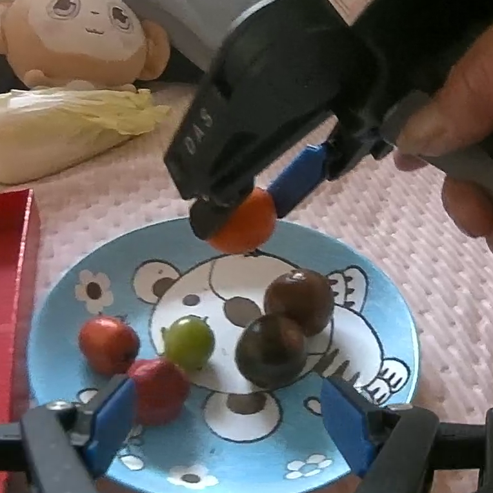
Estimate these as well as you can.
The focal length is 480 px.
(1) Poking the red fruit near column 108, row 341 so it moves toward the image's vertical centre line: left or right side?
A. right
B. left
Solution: B. left
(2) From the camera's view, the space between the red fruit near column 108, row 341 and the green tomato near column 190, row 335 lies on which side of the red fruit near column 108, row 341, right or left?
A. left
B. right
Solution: B. right
